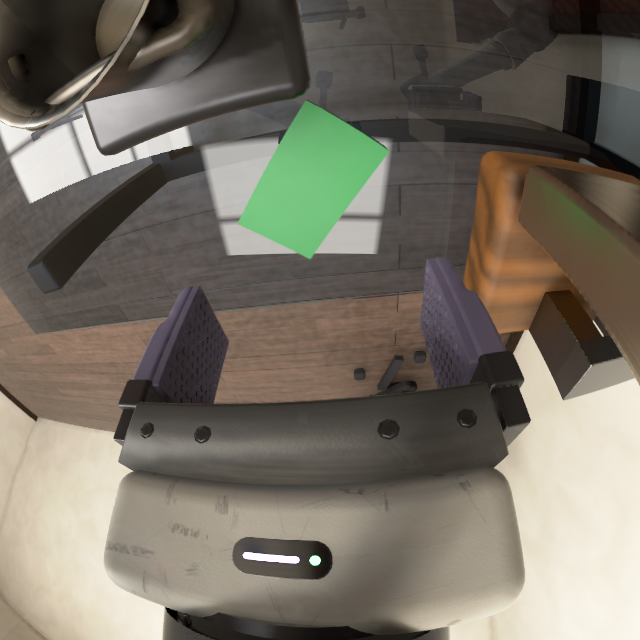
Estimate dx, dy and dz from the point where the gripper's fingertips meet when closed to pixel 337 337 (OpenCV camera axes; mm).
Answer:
(95, 100, 1458)

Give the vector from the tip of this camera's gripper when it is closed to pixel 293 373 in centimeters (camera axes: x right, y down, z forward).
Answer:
(-16.1, 33.7, 169.7)

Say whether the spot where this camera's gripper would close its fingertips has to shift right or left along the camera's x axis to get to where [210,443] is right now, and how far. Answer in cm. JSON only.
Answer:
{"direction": "left", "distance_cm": 2.3}

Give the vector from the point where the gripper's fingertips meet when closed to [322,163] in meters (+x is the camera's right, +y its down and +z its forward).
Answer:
(0.004, -0.123, 0.096)

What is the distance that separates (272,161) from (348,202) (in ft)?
0.249

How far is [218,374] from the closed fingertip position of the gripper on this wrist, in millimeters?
55

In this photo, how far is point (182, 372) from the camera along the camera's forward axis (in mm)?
102

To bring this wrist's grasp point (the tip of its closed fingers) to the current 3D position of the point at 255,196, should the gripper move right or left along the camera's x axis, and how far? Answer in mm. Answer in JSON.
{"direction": "left", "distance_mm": 55}

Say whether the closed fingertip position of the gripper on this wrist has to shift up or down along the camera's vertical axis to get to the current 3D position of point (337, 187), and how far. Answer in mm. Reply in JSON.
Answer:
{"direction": "up", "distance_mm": 108}

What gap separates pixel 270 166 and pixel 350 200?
7.6cm

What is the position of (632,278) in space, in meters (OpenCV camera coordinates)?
(0.139, -0.018, 0.080)

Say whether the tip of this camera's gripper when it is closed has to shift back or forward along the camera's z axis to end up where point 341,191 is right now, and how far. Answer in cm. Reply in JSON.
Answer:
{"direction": "forward", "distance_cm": 11.4}

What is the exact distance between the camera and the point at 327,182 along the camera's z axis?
0.784 feet

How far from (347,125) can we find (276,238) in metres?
0.125

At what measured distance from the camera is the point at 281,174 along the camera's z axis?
23.4cm

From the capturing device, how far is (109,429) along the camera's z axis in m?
2.856

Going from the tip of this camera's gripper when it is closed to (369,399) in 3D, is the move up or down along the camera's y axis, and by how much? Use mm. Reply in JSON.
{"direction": "down", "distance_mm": 25}

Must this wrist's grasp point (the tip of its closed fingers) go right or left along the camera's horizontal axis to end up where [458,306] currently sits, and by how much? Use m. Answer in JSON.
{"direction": "right", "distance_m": 0.047}

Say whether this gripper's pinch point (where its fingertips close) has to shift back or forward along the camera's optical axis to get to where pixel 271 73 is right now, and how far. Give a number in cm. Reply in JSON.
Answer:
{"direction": "forward", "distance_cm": 2.8}

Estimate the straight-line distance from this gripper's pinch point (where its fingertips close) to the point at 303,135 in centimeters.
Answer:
16.2
